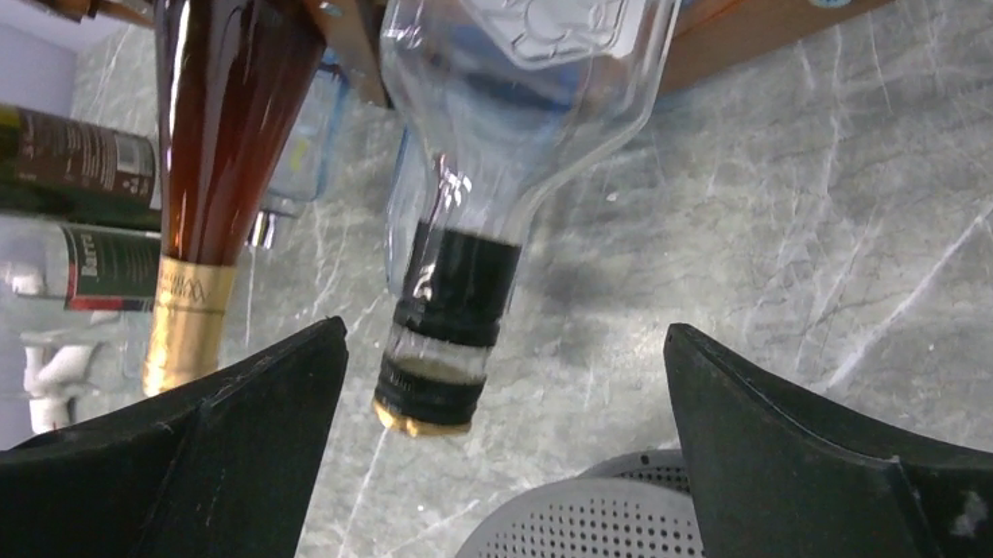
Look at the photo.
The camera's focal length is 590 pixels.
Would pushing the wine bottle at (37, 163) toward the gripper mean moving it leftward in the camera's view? no
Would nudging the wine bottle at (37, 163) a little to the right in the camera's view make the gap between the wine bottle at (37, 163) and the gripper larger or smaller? smaller
